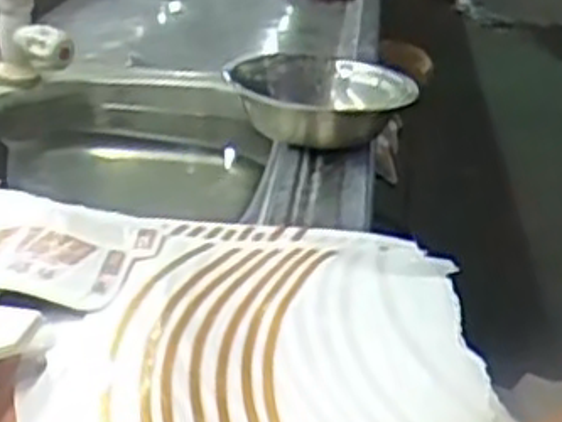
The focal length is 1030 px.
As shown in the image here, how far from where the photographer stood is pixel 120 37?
4.745 feet

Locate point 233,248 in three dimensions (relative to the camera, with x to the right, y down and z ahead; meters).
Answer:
(-0.031, 0.025, 0.677)

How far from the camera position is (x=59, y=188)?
101.7 cm

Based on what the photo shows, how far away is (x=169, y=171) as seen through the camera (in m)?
0.984

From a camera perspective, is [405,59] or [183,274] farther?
[405,59]

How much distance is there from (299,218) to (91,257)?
17.0cm

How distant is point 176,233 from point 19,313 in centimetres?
15.6

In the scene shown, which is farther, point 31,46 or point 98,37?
point 98,37

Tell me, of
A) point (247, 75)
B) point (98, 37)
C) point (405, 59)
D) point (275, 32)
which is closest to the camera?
point (247, 75)

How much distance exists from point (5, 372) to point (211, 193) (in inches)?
18.76

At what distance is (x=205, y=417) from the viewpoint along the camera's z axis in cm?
48.6

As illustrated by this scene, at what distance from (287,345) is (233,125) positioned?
0.595 metres

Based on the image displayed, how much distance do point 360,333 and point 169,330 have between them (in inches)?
4.12

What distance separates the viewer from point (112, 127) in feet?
3.658

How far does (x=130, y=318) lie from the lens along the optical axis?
568 mm

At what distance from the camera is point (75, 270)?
0.620 meters

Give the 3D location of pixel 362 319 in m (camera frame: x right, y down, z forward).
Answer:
(0.046, 0.062, 0.583)

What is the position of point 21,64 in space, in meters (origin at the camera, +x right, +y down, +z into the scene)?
(-0.272, -0.153, 1.107)

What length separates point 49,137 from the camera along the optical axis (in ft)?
3.534

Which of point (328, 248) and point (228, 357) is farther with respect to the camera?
point (328, 248)

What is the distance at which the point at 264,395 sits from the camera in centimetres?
50.8

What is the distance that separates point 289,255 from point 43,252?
15.3 centimetres

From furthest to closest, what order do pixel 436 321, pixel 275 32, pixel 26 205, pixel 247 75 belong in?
pixel 275 32, pixel 247 75, pixel 26 205, pixel 436 321
